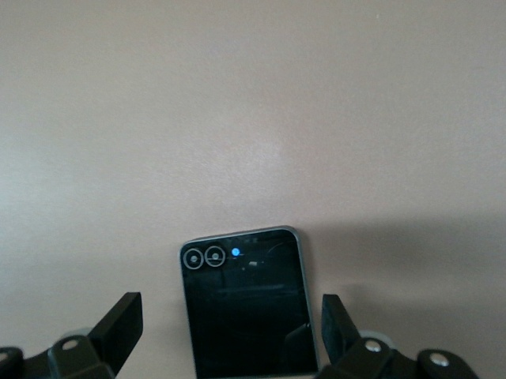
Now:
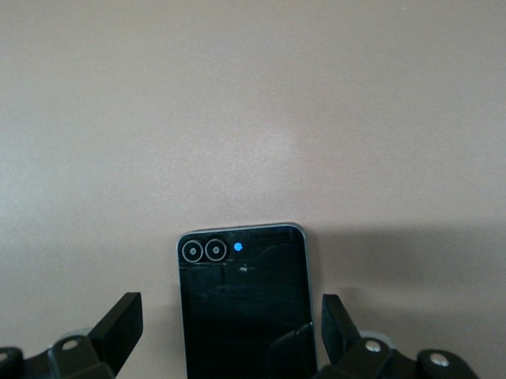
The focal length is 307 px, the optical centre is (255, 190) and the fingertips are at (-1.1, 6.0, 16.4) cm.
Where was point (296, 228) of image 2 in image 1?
[289, 231]
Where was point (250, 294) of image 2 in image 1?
[250, 295]
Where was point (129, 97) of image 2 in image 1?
[126, 116]
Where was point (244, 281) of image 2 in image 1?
[243, 284]
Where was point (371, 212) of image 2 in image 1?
[359, 211]
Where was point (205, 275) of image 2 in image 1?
[207, 280]
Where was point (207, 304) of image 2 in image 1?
[210, 308]
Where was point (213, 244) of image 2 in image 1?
[212, 251]
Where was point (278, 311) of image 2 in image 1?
[278, 310]
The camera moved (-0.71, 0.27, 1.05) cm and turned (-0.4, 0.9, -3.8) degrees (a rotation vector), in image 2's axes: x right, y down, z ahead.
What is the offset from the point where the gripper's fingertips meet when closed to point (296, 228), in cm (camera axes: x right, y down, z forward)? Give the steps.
In image 1: (289, 231)
Lens distortion: small
With the camera's turn undone = (289, 231) rotated by (0.4, -0.9, 3.8) degrees = (281, 231)
Shift in x = 281 - 296 = -15 px
Pixels from centre = 281 - 255 = 26 px
Depth = (focal length * move right - pixels from centre * move ahead) / shift = (307 * (-0.71) - 26 * 1.05) / (-15) = (-217.97 - 27.3) / (-15) = -245.27 / (-15) = 16.4 cm
Right of the camera = (x - centre x) * depth / focal length = (296 - 255) * 16.4 / 307 = 2.2 cm
Down from the camera = (y - centre y) * depth / focal length = (228 - 190) * 16.4 / 307 = 2.0 cm
Offset = (right, down, depth) - fingertips = (2.2, 2.0, 16.4) - (-1.1, 6.0, 16.4) = (3.3, -4.0, 0.0) cm
Between the fingers? no
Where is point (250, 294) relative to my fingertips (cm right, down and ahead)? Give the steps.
In image 1: (250, 295)
Lens distortion: small
With the camera's turn undone = (250, 295) rotated by (0.4, -0.9, 3.8) degrees = (238, 292)
Shift in x = 238 - 250 = -12 px
Pixels from centre = 238 - 255 = -17 px
Depth = (focal length * move right - pixels from centre * move ahead) / shift = (307 * (-0.71) - (-17) * 1.05) / (-12) = (-217.97 - (-17.85)) / (-12) = -200.12 / (-12) = 16.7 cm
Right of the camera = (x - centre x) * depth / focal length = (250 - 255) * 16.7 / 307 = -0.3 cm
Down from the camera = (y - centre y) * depth / focal length = (294 - 190) * 16.7 / 307 = 5.7 cm
Offset = (right, down, depth) - fingertips = (-0.3, 5.7, 16.7) - (-1.1, 6.0, 16.4) = (0.8, -0.3, 0.3) cm
Between the fingers? yes
